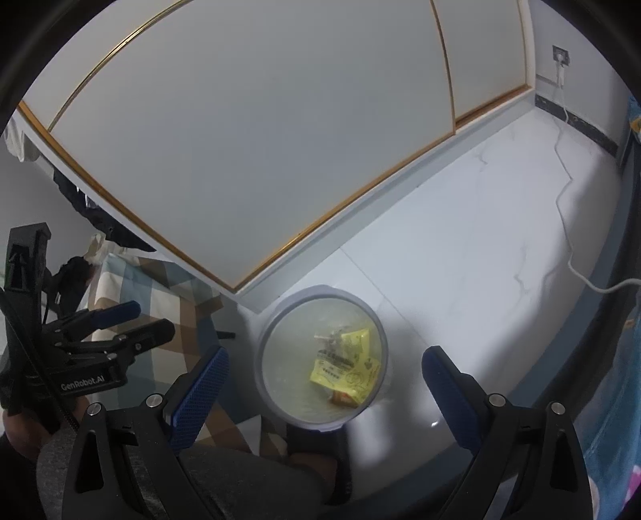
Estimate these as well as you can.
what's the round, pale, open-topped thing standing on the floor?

it's a bin with some trash in it.

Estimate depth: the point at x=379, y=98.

408 mm

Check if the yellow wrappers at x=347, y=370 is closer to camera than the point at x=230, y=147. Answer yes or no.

No

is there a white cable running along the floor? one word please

yes

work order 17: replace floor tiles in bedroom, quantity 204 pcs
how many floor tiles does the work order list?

204 pcs

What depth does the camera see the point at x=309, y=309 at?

397 mm

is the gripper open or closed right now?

the gripper is open.

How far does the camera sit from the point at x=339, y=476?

383 mm

